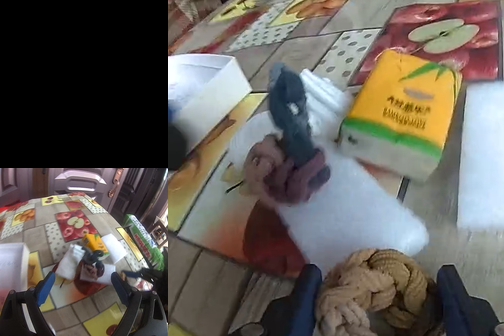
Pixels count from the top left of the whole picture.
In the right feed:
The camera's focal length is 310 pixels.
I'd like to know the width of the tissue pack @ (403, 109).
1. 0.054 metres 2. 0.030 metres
1

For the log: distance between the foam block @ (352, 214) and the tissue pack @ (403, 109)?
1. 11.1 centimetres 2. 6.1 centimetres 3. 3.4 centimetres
2

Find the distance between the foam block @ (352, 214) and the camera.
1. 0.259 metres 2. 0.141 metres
2

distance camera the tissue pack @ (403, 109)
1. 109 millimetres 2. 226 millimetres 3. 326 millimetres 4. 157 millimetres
4

